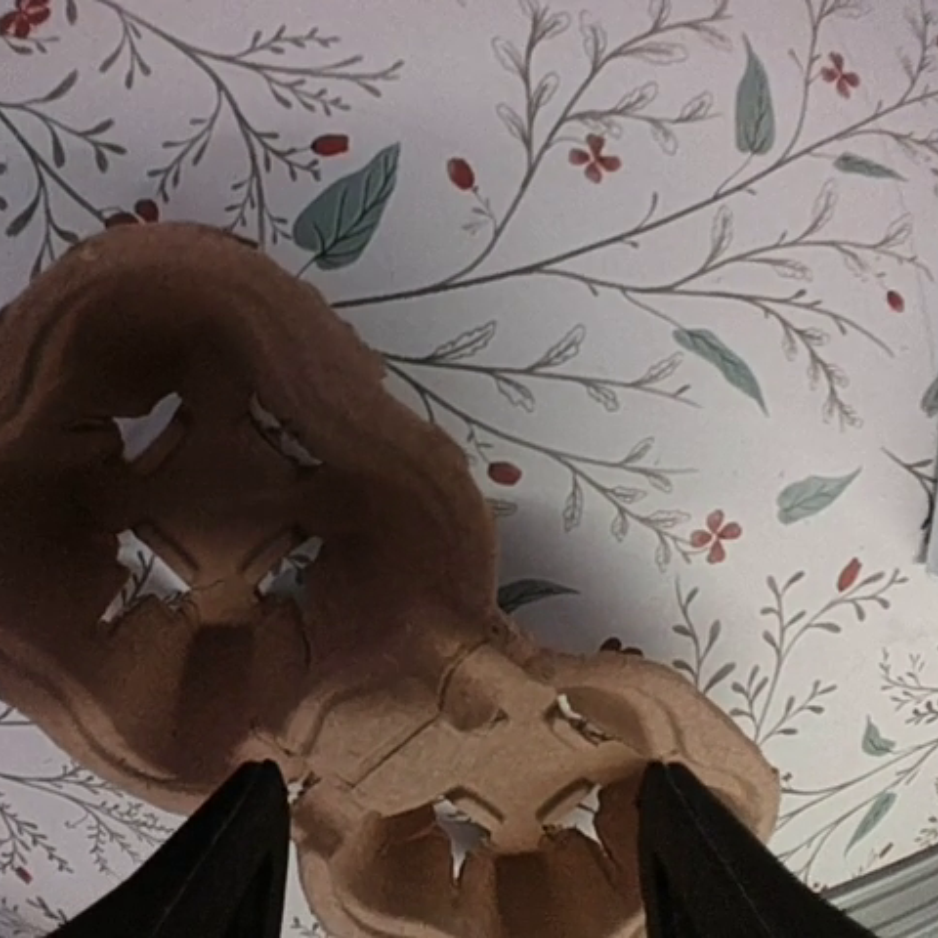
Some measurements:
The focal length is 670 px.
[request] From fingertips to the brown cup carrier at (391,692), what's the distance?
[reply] Approximately 0.031 m.
